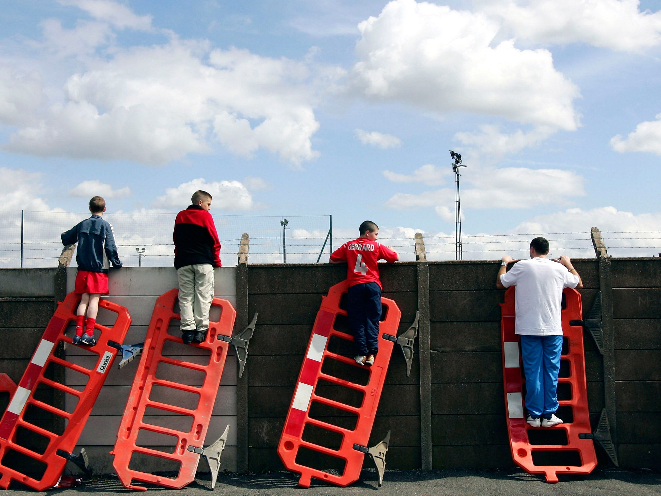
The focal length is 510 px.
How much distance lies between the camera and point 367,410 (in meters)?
4.94

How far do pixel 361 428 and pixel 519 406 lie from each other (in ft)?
5.27

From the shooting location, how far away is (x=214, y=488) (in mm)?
4742

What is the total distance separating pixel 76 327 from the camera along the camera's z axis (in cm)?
514

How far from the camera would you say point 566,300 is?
521 centimetres

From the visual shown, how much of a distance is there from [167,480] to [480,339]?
332 cm

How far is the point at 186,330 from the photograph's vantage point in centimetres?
496

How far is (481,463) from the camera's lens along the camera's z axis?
5.16 m

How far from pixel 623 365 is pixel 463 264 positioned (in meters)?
1.89

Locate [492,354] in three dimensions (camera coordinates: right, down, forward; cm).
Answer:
(167, 109, 525)

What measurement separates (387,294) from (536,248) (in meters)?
1.60

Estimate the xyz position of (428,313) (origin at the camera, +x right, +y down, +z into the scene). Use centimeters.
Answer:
(100, 67, 524)

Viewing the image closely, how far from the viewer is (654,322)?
5.21 metres

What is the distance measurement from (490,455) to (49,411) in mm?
4550

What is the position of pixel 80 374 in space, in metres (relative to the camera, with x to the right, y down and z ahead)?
(-2.63, 1.32, 5.35)

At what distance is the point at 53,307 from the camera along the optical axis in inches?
213

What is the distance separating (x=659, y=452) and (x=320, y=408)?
3.42 m

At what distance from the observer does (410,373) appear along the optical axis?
5.22 m
